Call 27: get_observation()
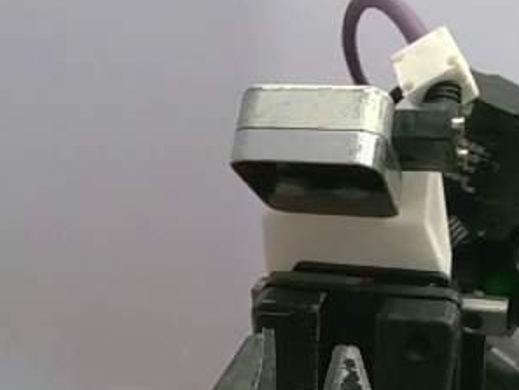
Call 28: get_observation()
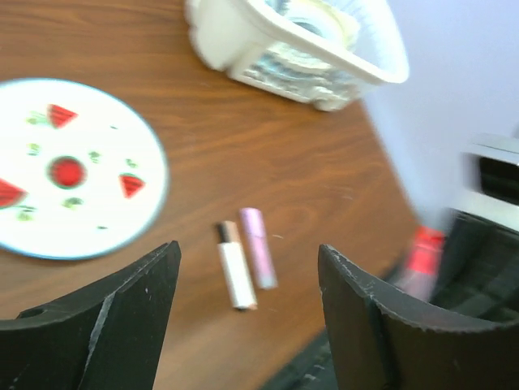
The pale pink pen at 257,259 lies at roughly 45.1 centimetres from the camera.
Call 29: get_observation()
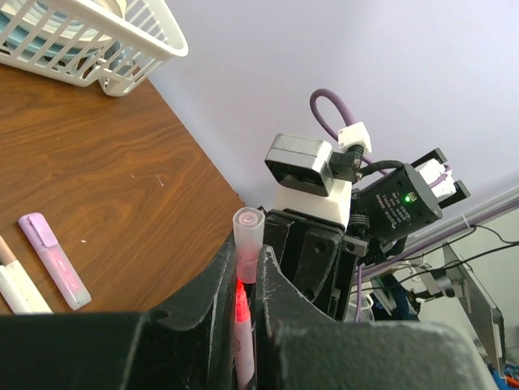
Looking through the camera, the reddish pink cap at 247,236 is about 13.1 centimetres away.
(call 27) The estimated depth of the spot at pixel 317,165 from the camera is 17.3 centimetres.
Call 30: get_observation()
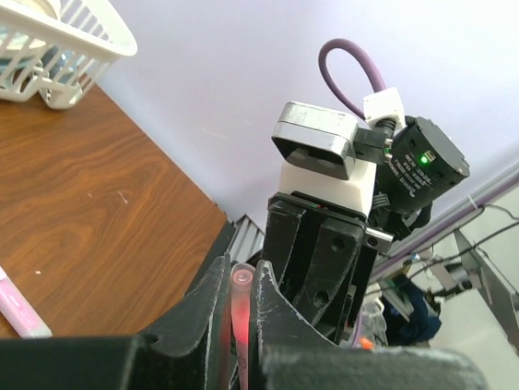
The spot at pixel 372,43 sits 70.4 centimetres from the camera.
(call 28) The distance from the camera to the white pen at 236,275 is 42.6 centimetres.
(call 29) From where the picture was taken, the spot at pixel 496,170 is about 70.8 centimetres away.
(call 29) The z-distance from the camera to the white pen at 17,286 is 30.3 centimetres.
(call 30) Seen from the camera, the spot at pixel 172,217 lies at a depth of 66.0 centimetres.
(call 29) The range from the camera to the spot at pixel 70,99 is 50.4 centimetres.
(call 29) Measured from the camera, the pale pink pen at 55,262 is 33.9 centimetres away.
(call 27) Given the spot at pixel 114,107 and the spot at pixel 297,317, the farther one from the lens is the spot at pixel 114,107.
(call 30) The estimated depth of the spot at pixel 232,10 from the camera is 73.0 centimetres.
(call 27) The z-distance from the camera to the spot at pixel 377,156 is 16.8 centimetres.
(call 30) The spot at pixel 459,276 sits 87.0 centimetres from the camera.
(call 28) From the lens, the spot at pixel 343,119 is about 72.0 centimetres away.
